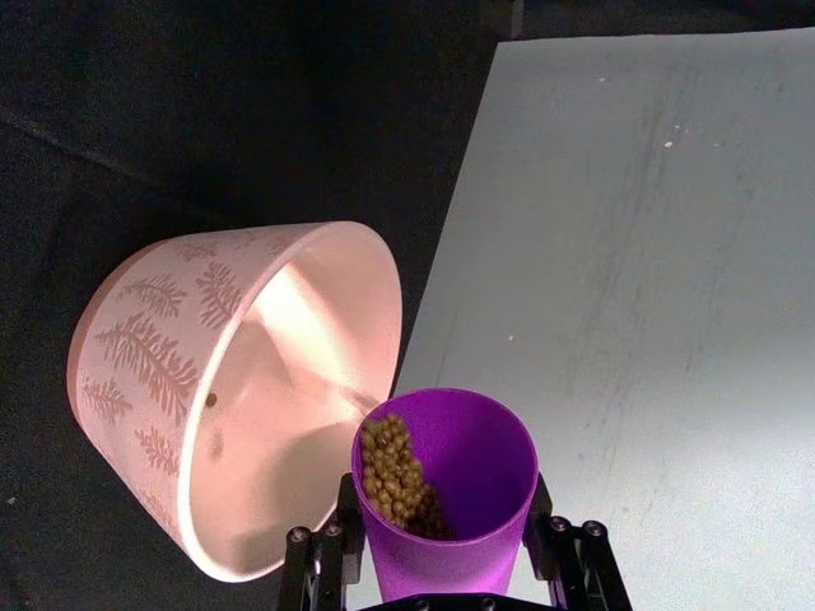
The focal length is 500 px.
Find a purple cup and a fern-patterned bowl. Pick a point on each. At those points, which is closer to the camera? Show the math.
Purple cup: at (474, 446), depth ≈ 16.3 cm
Fern-patterned bowl: at (289, 365), depth ≈ 25.3 cm
Comparison: 16.3 < 25.3
Answer: purple cup
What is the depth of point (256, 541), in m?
0.19
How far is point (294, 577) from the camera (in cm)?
12.4
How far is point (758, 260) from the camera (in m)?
0.64
